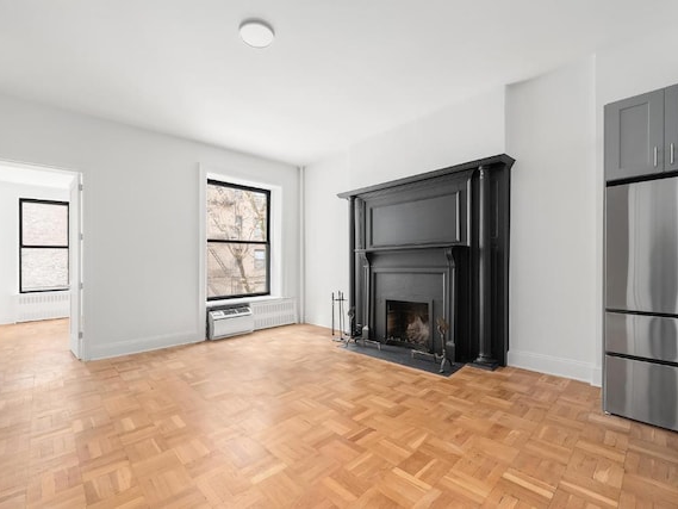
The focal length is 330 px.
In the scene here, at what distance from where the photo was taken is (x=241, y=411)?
99.8 inches

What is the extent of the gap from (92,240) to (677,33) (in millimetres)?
5876

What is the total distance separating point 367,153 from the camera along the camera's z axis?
479 cm

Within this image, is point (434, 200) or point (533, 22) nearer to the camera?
point (533, 22)

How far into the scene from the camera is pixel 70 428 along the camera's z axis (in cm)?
226

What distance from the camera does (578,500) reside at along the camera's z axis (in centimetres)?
162

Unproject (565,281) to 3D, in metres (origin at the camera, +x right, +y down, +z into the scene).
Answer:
(2.14, 0.26, 3.24)

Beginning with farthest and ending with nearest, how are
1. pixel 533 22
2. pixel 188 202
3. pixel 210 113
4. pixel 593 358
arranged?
pixel 188 202 > pixel 210 113 > pixel 593 358 > pixel 533 22

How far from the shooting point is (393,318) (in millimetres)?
4424

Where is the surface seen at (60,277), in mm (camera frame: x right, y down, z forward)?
(-5808, 470, 6765)

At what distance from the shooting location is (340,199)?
5.45 metres

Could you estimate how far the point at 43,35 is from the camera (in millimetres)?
2519

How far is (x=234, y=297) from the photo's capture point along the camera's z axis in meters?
5.53

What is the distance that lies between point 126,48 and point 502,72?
3326 millimetres

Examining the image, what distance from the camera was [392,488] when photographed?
1690 mm

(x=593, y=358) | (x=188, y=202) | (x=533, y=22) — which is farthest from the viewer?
(x=188, y=202)

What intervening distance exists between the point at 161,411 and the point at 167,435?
419mm

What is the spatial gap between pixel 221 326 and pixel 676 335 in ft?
15.5

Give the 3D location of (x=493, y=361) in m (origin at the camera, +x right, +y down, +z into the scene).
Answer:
(1.59, 1.10, 3.49)

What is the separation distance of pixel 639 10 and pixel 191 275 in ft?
17.2

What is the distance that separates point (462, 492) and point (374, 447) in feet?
1.79

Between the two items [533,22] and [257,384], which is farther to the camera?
[257,384]

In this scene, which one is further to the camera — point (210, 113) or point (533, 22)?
point (210, 113)
